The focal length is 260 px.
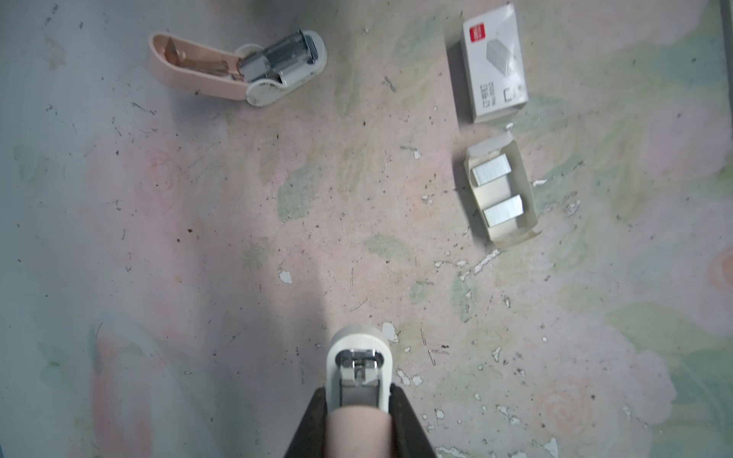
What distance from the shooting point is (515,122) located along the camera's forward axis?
17.5 cm

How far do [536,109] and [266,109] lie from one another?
7.67 inches

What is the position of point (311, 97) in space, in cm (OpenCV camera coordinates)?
(-3.5, -10.8, 19.7)

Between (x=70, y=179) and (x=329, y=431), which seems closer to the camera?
(x=329, y=431)

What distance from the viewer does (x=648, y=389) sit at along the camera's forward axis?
0.18m

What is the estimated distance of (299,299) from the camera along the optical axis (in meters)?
0.21

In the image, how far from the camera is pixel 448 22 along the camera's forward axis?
176 millimetres

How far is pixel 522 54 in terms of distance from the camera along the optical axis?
170 mm

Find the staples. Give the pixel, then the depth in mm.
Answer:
(491, 170), 173 mm

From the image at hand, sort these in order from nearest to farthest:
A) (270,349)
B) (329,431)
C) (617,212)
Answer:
(329,431)
(617,212)
(270,349)

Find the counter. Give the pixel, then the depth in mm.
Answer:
[178, 237], 228 mm

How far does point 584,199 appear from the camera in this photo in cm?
17.2

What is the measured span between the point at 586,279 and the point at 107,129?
40.3cm

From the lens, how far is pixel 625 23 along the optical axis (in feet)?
0.52

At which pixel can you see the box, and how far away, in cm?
(493, 63), 15.9 cm

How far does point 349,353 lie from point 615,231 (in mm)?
199

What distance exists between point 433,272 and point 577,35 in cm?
16.8

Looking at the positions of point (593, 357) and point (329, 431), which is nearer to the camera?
point (329, 431)

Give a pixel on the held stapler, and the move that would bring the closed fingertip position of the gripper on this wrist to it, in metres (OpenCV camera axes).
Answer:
(359, 368), offset (0.002, -0.015, -0.011)

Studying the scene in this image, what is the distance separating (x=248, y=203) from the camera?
214 mm

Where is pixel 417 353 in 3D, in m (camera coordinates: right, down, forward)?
(0.047, 0.076, 0.201)
